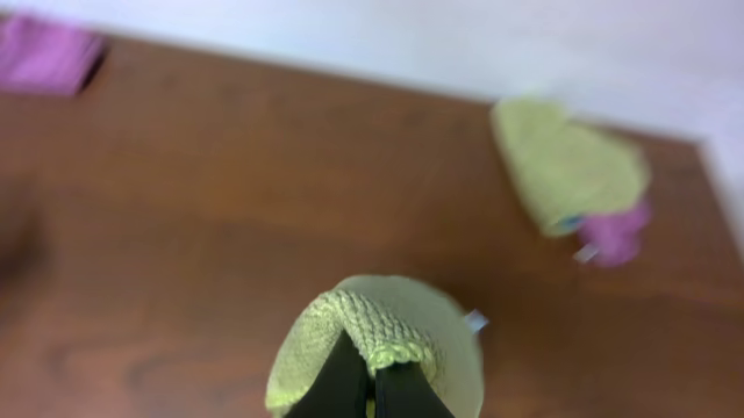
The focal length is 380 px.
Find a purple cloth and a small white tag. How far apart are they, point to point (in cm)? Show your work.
Purple cloth: pixel (608, 231), depth ≈ 53.4 cm
Small white tag: pixel (479, 318), depth ≈ 48.9 cm
Offset in the image plane ≈ 22.7 cm
Depth offset = 53.4 − 48.9 = 4.5 cm
Distance = √(offset in the image plane² + depth offset²) = √(22.7² + 4.5²) = 23.1 cm
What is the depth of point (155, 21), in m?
0.75
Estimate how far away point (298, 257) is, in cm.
51.8
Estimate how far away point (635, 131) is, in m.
0.70
